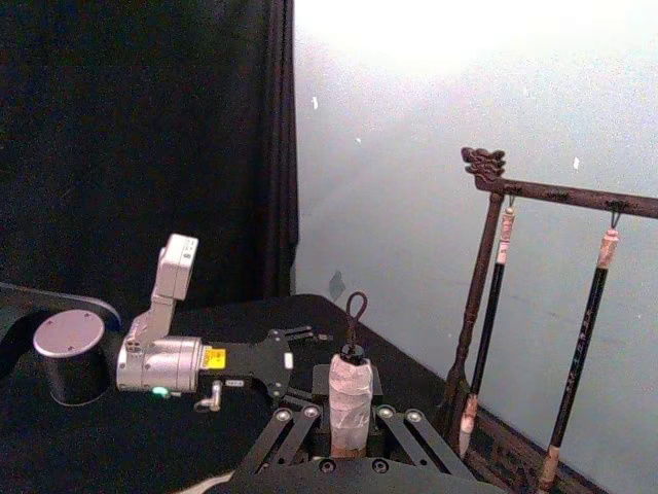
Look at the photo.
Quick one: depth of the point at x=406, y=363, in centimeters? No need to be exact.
Estimated at 71 cm.
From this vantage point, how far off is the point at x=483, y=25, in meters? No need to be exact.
The camera is 0.54 m from the point at x=483, y=25.
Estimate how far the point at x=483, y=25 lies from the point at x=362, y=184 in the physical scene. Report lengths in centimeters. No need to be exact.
About 35 cm, straight-line.
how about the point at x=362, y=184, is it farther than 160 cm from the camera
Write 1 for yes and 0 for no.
0
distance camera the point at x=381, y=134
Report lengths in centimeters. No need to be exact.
74 cm, roughly.
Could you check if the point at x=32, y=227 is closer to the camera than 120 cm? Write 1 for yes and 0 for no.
1
